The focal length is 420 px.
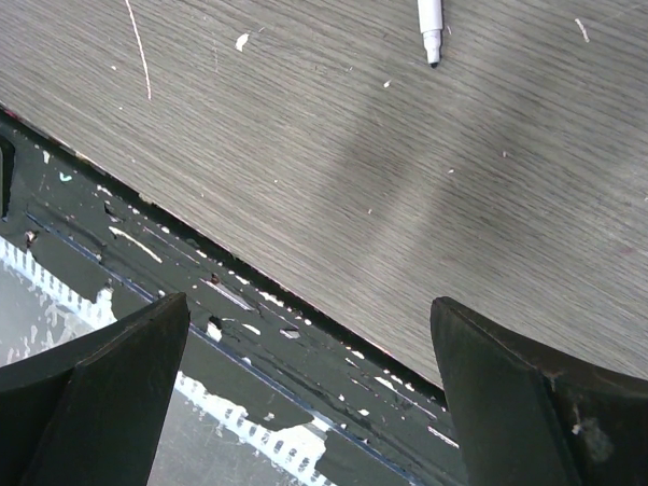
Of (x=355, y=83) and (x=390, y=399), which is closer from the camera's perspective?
(x=355, y=83)

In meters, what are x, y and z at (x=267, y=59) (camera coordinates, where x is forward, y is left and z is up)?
(0.214, 0.029, 0.092)

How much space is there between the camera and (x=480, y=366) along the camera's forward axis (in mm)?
105

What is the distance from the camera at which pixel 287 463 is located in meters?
0.303

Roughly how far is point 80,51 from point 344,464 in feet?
1.040

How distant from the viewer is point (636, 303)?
0.184 metres

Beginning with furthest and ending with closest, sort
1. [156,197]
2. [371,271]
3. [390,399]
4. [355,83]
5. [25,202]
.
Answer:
1. [25,202]
2. [156,197]
3. [390,399]
4. [371,271]
5. [355,83]

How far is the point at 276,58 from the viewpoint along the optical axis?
21.2 centimetres

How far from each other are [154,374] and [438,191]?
14.6 centimetres

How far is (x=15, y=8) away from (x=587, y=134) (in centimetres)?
33.8

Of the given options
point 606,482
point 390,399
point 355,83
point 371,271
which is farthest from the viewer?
point 390,399

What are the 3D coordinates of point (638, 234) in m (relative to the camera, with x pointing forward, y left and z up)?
(0.176, -0.130, 0.004)

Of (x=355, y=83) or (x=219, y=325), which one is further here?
(x=219, y=325)

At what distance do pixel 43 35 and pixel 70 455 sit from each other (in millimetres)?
290

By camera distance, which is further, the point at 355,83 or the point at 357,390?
the point at 357,390

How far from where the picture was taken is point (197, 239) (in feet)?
0.900

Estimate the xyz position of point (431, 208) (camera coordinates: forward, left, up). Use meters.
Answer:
(0.206, -0.052, 0.017)

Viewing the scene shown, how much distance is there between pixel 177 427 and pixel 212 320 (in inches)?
4.72

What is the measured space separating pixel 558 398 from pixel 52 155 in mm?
342

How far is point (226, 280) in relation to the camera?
273 millimetres

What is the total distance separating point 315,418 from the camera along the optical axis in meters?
0.278

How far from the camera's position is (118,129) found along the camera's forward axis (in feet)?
0.880

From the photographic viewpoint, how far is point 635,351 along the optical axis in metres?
0.190
